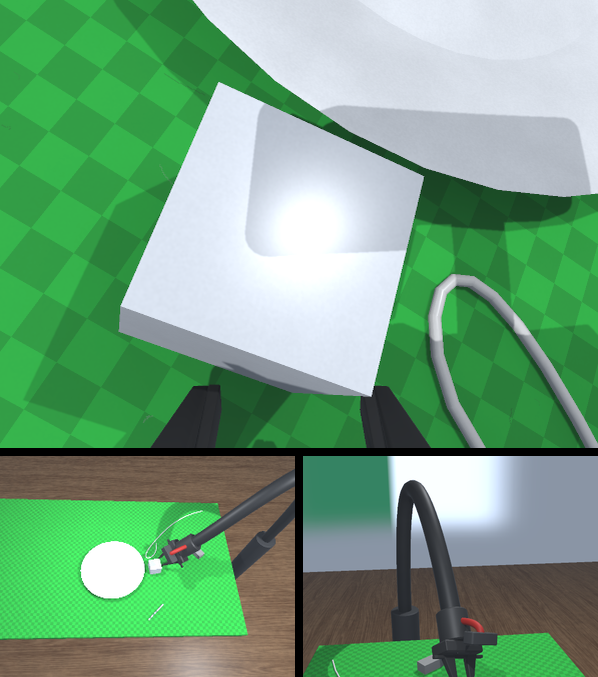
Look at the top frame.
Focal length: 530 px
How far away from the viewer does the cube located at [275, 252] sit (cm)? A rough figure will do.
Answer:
Depth: 9 centimeters.
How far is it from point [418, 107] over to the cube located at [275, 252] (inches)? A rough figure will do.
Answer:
About 3 inches.
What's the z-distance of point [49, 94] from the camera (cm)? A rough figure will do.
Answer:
Estimated at 13 centimeters.
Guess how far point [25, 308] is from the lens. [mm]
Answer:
117 millimeters.
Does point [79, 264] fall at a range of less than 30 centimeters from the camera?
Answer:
Yes.
